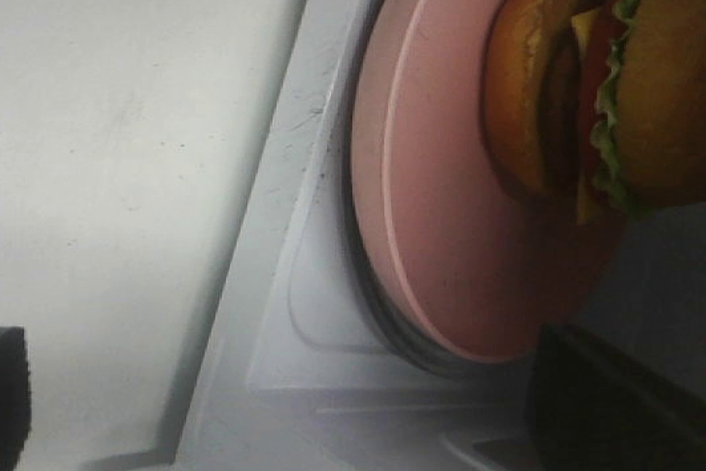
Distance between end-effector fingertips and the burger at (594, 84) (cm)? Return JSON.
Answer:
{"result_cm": 18.4}
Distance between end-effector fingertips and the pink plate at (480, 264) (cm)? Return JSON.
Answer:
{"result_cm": 20.6}
